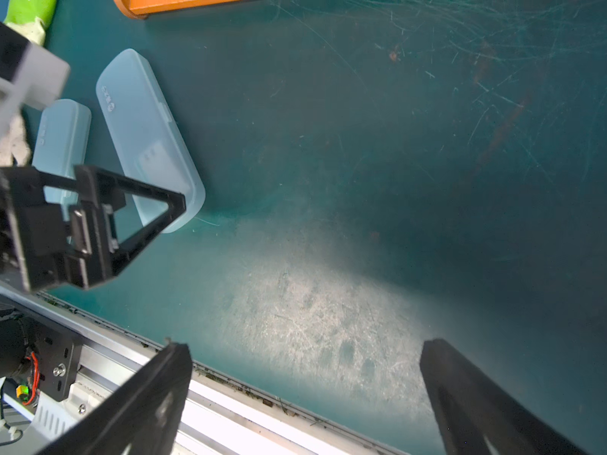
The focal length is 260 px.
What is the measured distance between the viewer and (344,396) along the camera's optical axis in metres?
0.210

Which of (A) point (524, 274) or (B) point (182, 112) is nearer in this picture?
(A) point (524, 274)

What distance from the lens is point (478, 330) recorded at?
187 millimetres

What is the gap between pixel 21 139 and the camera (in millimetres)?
364

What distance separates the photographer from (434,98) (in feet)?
0.682

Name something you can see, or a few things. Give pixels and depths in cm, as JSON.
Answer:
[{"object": "metal rail", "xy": [237, 389], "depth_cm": 23.8}]

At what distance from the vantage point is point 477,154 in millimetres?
196

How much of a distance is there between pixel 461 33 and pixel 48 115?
0.487 metres

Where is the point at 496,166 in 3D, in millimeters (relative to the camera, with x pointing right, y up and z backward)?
(144, 43, -192)

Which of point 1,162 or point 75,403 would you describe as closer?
point 75,403

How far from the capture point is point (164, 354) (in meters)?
0.084

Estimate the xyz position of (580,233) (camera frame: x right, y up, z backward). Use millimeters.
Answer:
(186, -4, -174)

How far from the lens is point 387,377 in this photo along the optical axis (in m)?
0.201

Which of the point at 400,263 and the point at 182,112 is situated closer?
the point at 400,263

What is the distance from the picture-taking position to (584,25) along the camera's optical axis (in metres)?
0.182

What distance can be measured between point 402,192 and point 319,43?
0.157m

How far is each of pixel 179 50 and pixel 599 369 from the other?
0.453m

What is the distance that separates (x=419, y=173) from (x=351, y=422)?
0.634 ft
